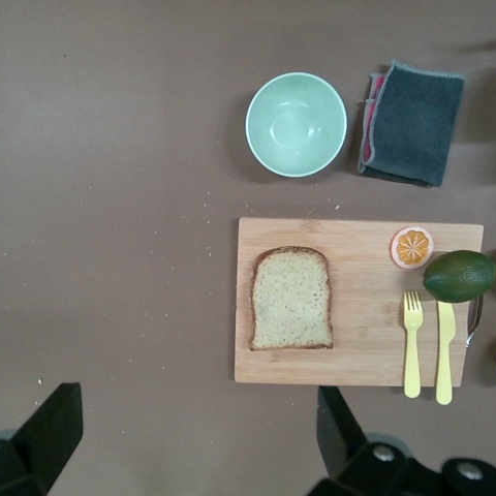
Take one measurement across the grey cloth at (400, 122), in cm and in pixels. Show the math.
Real size: about 11.6 cm
Edges: (365, 115), (452, 133)
Size in the image = sqrt((452 - 365)^2 + (133 - 115)^2) = 89 px
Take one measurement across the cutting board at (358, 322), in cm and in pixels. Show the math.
Real size: about 23.6 cm
Edges: (357, 384), (360, 221)
Size in the image = sqrt((360 - 357)^2 + (384 - 221)^2) = 163 px
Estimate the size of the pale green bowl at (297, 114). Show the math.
Real size: about 11.9 cm
Edges: (296, 72), (296, 176)
Size in the image = 176 - 72 = 104 px
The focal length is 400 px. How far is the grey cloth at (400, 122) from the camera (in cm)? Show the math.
Depth = focal length * real size / size in the image = 400 * 11.6 / 89 = 52.1 cm
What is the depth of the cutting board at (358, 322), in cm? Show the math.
Depth = focal length * real size / size in the image = 400 * 23.6 / 163 = 57.9 cm
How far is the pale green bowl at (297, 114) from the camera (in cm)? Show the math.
Depth = focal length * real size / size in the image = 400 * 11.9 / 104 = 45.8 cm
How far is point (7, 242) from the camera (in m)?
0.557
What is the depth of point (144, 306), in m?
0.571
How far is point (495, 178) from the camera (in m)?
0.532
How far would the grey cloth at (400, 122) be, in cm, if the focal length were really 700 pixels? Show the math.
Depth = focal length * real size / size in the image = 700 * 11.6 / 89 = 91.2 cm
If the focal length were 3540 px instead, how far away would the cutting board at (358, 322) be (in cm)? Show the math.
Depth = focal length * real size / size in the image = 3540 * 23.6 / 163 = 512.5 cm
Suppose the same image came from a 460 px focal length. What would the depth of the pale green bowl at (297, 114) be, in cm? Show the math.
Depth = focal length * real size / size in the image = 460 * 11.9 / 104 = 52.6 cm
